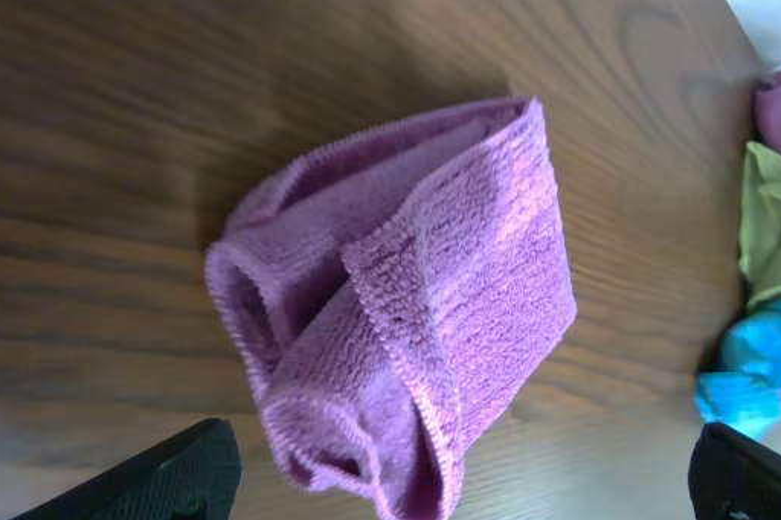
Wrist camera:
Q: How far do I need to slide sideways to line up with the purple cloth at pixel (x=389, y=279)? Give it in mm. Reply in plain English.
A: The side offset from the fingertips to the purple cloth at pixel (x=389, y=279) works out to 17 millimeters to the left.
Q: Up-down offset from the TCP line to the purple cloth at pixel (x=389, y=279), per the wrist camera? Give it in mm. Reply in plain English.
A: In the wrist view, the vertical jog that puts the tool tip in line with the purple cloth at pixel (x=389, y=279) is 14 millimeters up.
